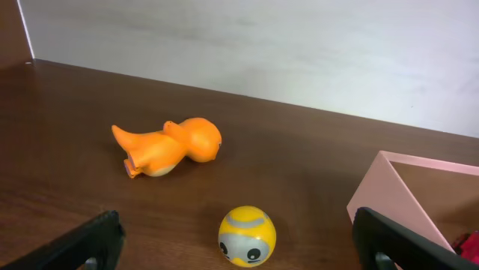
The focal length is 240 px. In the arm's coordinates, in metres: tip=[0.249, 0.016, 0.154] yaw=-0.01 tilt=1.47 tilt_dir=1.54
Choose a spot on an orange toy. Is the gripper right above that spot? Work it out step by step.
Orange toy: at (157, 149)
Where the gripper would land: below the picture
Error right in the picture ~ -0.087 m
Error up in the picture ~ 0.187 m
Picture right, in the arm's axes = (cos(yaw), sin(yaw)) = (cos(-0.01), sin(-0.01)) = (1.000, -0.010)
Picture up, in the arm's axes = (-sin(yaw), cos(yaw)) = (0.010, 1.000)
Move = error right * picture right + error up * picture up = -0.087 * (1.000, -0.010) + 0.187 * (0.010, 1.000) = (-0.085, 0.188) m
Target = tip + move = (0.249, 0.016) + (-0.085, 0.188) = (0.164, 0.204) m
Length of the move = sqrt((-0.085)**2 + 0.188**2) = 0.206 m
Lined up (within 0.02 m)? 0.206 >= 0.02, so no
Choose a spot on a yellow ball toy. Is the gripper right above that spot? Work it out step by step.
Yellow ball toy: at (247, 235)
Where the gripper would land: below the picture
Error right in the picture ~ 0.026 m
Error up in the picture ~ 0.078 m
Picture right, in the arm's axes = (cos(yaw), sin(yaw)) = (cos(-0.01), sin(-0.01)) = (1.000, -0.010)
Picture up, in the arm's axes = (-sin(yaw), cos(yaw)) = (0.010, 1.000)
Move = error right * picture right + error up * picture up = 0.026 * (1.000, -0.010) + 0.078 * (0.010, 1.000) = (0.027, 0.078) m
Target = tip + move = (0.249, 0.016) + (0.027, 0.078) = (0.276, 0.094) m
Length of the move = sqrt(0.027**2 + 0.078**2) = 0.083 m
Lined up (within 0.02 m)? 0.083 >= 0.02, so no
